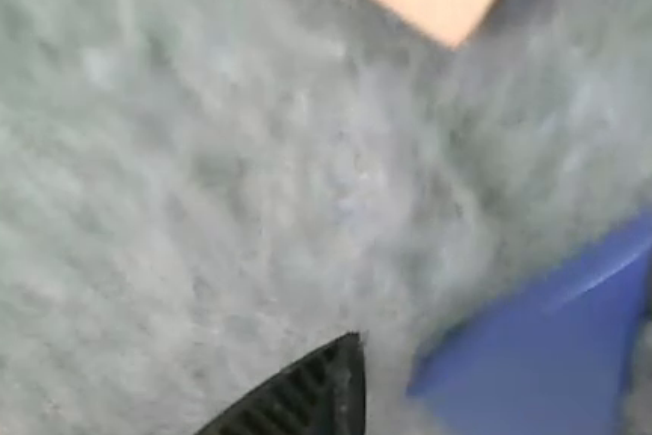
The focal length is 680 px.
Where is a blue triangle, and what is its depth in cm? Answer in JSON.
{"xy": [553, 355], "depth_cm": 11.4}
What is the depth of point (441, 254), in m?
0.114
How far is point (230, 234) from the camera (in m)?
0.121
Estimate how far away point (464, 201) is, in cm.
10.9
